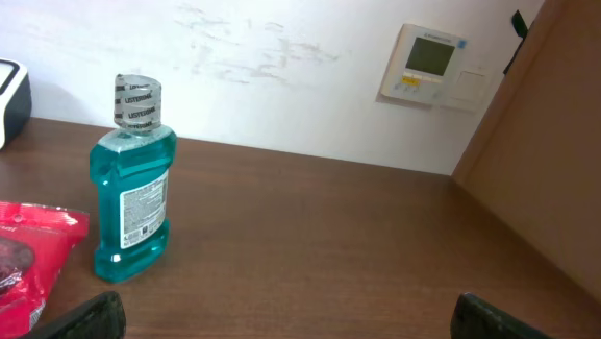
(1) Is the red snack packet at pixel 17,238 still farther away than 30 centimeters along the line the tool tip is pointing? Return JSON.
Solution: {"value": false}
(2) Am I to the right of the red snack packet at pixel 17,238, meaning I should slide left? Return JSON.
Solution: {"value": true}
